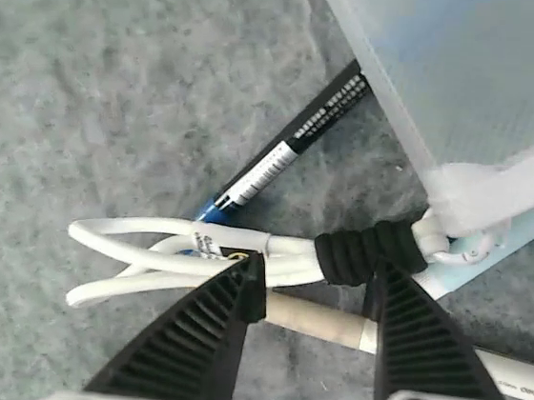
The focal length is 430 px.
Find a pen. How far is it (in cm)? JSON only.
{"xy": [347, 89], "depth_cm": 14.5}
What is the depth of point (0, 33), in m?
0.20
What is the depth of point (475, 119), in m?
0.14
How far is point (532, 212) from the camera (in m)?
0.13
